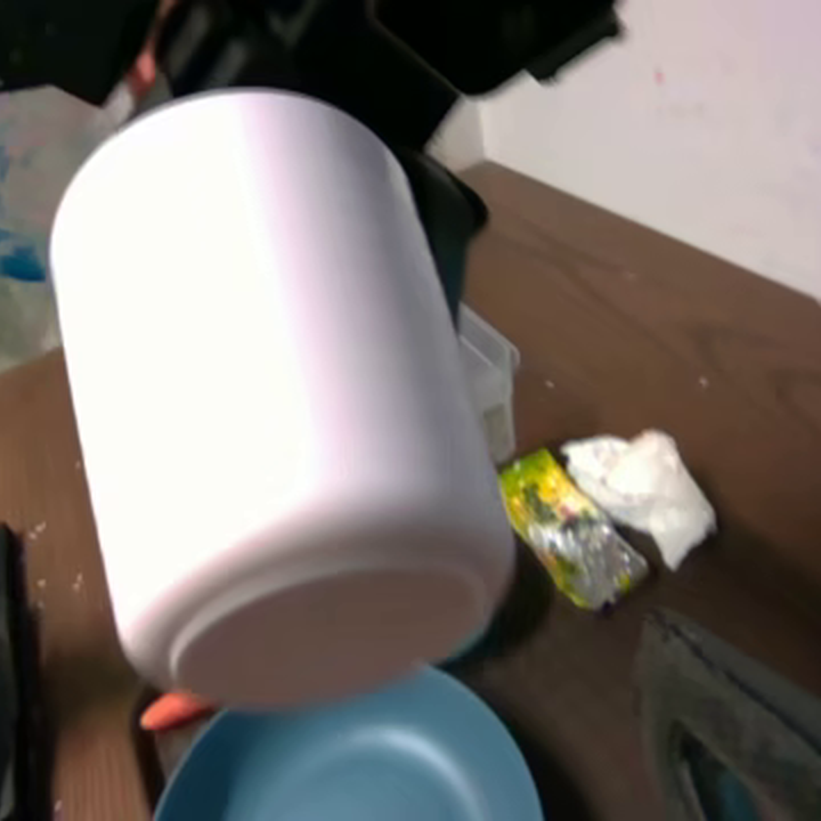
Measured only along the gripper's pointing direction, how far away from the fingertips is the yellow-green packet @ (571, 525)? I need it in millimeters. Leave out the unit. 359
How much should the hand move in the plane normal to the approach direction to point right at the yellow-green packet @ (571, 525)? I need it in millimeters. right by 163 and down by 215
